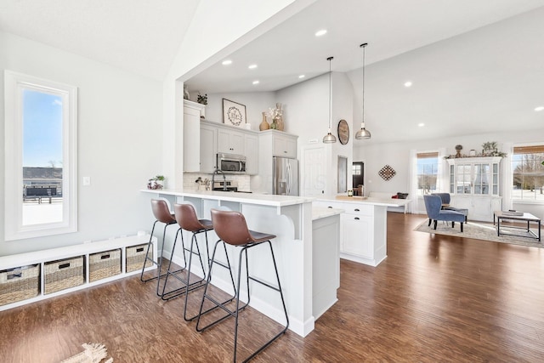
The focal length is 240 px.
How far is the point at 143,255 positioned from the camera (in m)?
3.13

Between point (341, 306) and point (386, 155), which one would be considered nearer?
point (341, 306)

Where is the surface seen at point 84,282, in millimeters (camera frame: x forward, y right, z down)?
(2674, -2092, 1129)

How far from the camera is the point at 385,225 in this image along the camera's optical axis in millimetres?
3750

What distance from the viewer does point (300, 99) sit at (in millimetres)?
5910

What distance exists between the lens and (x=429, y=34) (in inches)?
157

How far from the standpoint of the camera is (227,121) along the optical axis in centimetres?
527

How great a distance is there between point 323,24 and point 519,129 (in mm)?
7269

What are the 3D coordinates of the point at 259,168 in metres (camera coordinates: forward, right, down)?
(5.59, -0.29, -0.30)

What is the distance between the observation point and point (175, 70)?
11.2ft

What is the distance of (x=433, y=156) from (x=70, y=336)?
971 centimetres

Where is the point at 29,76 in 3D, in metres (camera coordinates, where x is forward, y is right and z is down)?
(2.59, -2.63, -1.14)

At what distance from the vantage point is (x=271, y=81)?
5.26 m

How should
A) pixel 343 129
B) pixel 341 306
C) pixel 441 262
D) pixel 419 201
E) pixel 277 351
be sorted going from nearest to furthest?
pixel 277 351 < pixel 341 306 < pixel 441 262 < pixel 343 129 < pixel 419 201

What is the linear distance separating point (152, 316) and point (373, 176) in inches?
361

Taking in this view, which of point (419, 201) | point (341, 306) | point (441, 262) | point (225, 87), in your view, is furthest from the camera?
point (419, 201)

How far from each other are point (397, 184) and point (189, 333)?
8.95 meters

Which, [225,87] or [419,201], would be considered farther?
[419,201]

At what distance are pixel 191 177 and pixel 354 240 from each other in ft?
9.94

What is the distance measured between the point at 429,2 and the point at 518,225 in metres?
6.53

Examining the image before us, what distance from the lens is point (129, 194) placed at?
3.35m

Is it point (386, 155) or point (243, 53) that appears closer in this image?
point (243, 53)

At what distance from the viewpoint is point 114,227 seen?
3.24 metres
